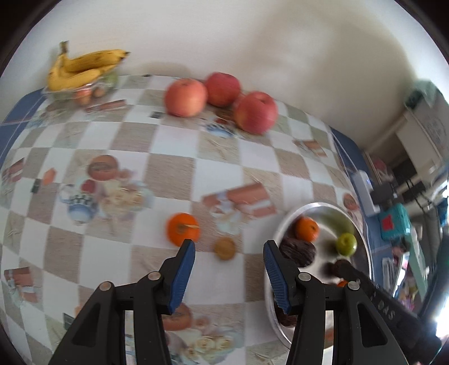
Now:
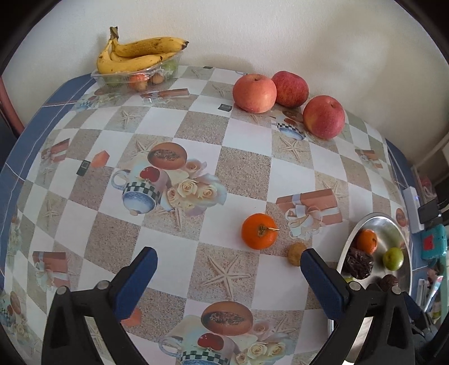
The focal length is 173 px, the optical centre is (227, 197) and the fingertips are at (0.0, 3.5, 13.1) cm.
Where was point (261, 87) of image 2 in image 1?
[189, 91]
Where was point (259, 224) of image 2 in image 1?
[177, 223]
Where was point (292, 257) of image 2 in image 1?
[219, 252]
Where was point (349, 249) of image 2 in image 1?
[283, 239]
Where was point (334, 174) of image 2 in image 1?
[265, 167]
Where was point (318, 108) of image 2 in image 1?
[248, 104]
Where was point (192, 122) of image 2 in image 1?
[125, 133]
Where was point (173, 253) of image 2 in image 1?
[111, 256]
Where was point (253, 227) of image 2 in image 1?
[173, 226]
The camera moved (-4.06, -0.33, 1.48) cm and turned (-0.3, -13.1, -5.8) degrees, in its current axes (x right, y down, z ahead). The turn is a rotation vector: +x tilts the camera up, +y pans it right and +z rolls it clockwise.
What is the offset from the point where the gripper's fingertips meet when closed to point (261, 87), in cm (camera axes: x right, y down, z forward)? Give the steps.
Match in image 1: (189, 91)
Lens distortion: too large to triangulate
Depth by eye ≈ 20.9 cm
Right of the camera ≈ 4.9 cm
Down from the camera ≈ -15.9 cm
From the fingertips = (right, down, depth) - fingertips = (4.9, -15.9, 20.9) - (0.0, 3.5, 13.1) = (4.9, -19.4, 7.8) cm
Between the fingers? no
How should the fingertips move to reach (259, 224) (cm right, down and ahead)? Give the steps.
Match in image 1: (177, 223)
Lens distortion: small
Without the rotation = (177, 223) rotated by (0.3, 13.1, 5.8) degrees = (216, 218)
Parallax in x = 216 - 259 = -43 px
Pixels from centre = 216 - 227 = -11 px
Depth = (focal length · move right - pixels from centre · move ahead) / parallax = (173 · (-4.06) - (-11) · 1.48) / (-43) = (-702.38 - (-16.28)) / (-43) = -686.1 / (-43) = 16.0 cm
Right of the camera = (x - centre x) · depth / focal length = (259 - 227) · 16.0 / 173 = 3.0 cm
Down from the camera = (y - centre y) · depth / focal length = (224 - 197) · 16.0 / 173 = 2.5 cm
From the fingertips = (right, down, depth) - fingertips = (3.0, 2.5, 16.0) - (0.0, 3.5, 13.1) = (3.0, -1.0, 2.9) cm
Between the fingers? no
